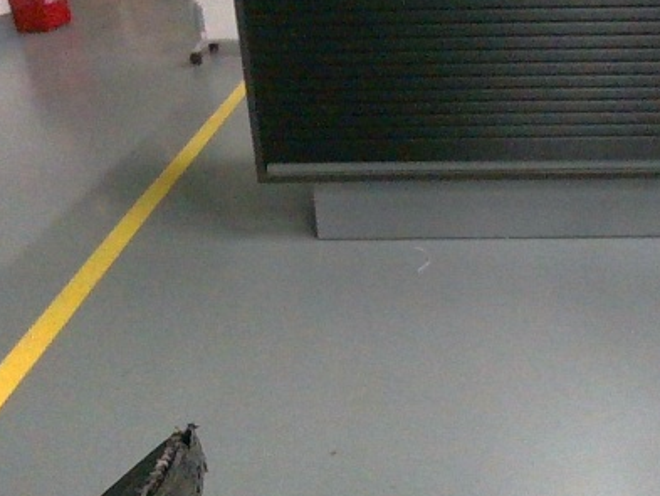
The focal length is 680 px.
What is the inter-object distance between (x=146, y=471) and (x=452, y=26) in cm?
120.1

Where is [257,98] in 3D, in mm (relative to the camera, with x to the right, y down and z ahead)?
(-133, -282, 1328)

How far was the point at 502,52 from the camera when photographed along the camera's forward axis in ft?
3.929

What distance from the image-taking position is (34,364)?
1122 millimetres

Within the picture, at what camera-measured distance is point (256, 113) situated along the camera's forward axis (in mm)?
1344

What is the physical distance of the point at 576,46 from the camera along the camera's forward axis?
1173 millimetres

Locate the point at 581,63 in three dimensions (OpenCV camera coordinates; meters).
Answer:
(0.450, -0.332, 1.184)

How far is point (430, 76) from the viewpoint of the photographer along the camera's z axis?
48.59 inches

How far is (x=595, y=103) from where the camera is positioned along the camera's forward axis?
1.211 meters

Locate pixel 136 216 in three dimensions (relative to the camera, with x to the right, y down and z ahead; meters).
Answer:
(-0.444, -0.071, 1.643)

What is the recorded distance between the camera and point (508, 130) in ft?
4.122

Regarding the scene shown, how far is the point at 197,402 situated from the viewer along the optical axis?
1.003 metres

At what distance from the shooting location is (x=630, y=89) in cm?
119.2
